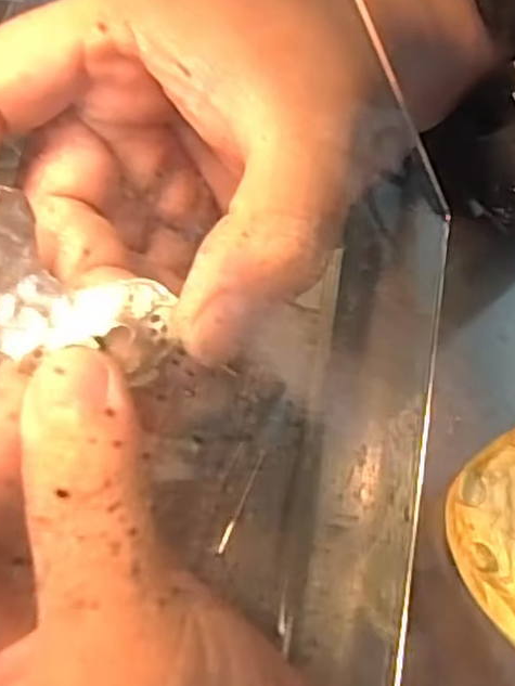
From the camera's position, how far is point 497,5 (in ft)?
0.621

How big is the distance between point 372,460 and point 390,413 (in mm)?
17

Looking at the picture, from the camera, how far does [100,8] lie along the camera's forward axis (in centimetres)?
14.5

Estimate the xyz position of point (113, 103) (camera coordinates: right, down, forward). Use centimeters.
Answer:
(-3.4, -5.7, 15.8)

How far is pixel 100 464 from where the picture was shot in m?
0.133

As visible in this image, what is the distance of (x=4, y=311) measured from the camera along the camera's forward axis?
0.145m

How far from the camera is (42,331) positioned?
0.480 feet

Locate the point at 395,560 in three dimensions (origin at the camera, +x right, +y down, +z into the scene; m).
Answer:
(0.042, 0.063, 0.235)

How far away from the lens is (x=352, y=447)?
248 millimetres

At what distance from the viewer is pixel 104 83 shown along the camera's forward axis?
15.4cm

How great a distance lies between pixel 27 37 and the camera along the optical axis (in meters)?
0.144

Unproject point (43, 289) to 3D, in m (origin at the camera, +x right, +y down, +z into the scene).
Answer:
(-0.045, -0.012, 0.150)

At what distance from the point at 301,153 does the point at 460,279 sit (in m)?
0.135

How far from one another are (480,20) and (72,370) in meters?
0.148

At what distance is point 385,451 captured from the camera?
247 millimetres

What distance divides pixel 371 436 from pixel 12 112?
15.8 centimetres
